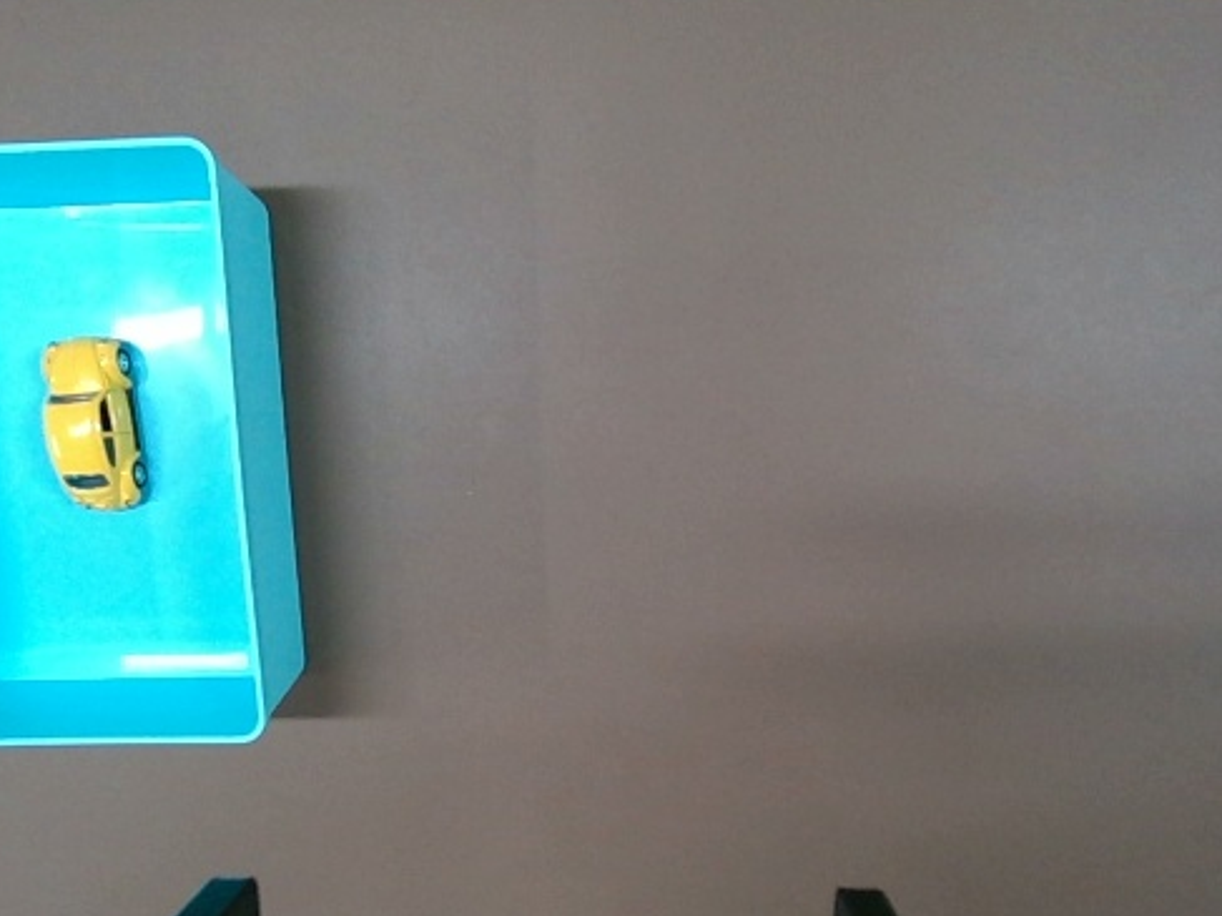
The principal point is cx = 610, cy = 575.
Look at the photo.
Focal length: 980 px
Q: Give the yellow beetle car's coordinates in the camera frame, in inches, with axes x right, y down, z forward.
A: (-12.0, -3.6, 22.4)
